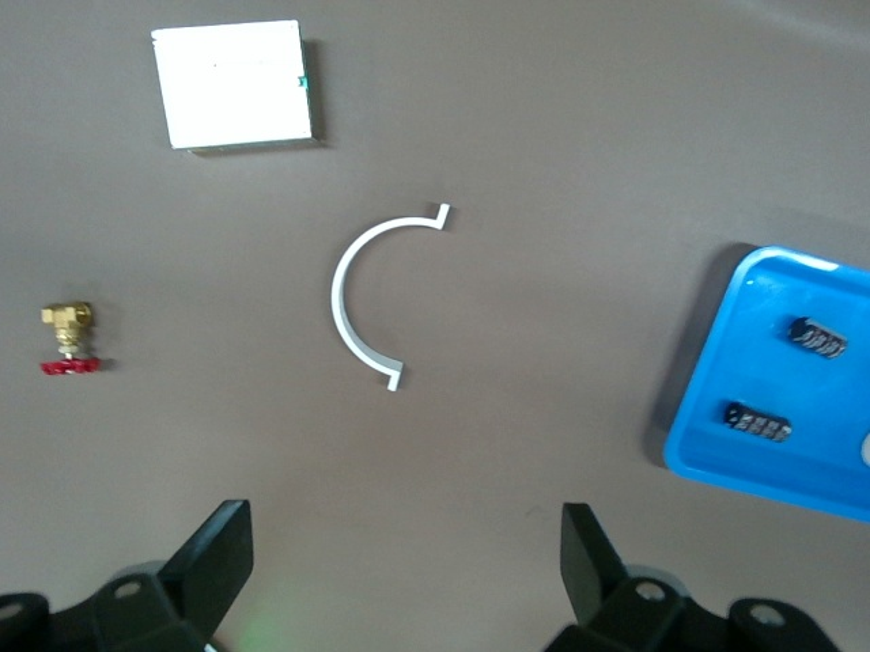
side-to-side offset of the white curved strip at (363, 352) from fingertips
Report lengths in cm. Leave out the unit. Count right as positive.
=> -6.9
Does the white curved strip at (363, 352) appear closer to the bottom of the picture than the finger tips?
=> no
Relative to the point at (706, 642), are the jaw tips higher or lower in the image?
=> higher
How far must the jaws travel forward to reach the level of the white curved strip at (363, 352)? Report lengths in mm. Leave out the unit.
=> 384
